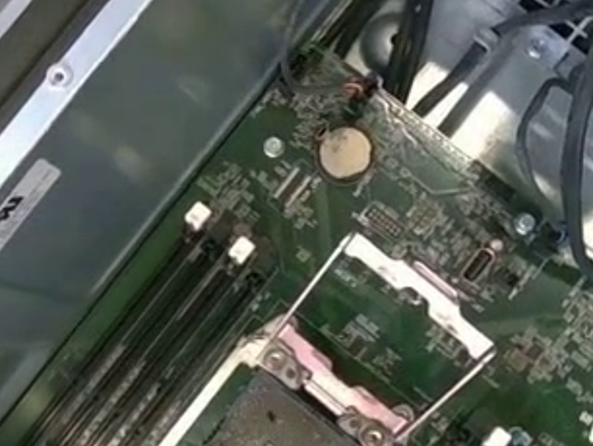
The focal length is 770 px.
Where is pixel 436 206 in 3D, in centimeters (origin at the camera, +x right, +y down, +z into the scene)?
(5.4, -0.6, 29.9)

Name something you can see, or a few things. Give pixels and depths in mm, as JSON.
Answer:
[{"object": "cover", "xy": [435, 303], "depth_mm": 291}]

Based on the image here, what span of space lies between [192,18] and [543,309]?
17.7 cm

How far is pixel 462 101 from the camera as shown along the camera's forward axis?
320 millimetres

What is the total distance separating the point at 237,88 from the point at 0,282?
0.113m

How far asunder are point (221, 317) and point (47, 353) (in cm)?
6.9

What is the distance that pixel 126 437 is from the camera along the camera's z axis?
11.15 inches

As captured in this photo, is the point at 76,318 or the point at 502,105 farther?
the point at 502,105

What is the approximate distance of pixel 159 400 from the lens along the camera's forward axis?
0.285m

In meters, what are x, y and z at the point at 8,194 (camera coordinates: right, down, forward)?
(-0.068, -0.006, 0.181)

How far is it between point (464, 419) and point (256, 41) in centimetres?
15.5

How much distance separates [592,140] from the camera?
31.6cm

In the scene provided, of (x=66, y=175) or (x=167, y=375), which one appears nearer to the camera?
(x=66, y=175)

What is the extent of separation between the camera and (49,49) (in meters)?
0.153

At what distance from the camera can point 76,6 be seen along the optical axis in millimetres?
153

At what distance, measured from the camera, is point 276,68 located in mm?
301

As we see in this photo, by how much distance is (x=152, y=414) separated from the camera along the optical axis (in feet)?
0.931

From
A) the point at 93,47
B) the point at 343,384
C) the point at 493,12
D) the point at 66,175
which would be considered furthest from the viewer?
the point at 493,12
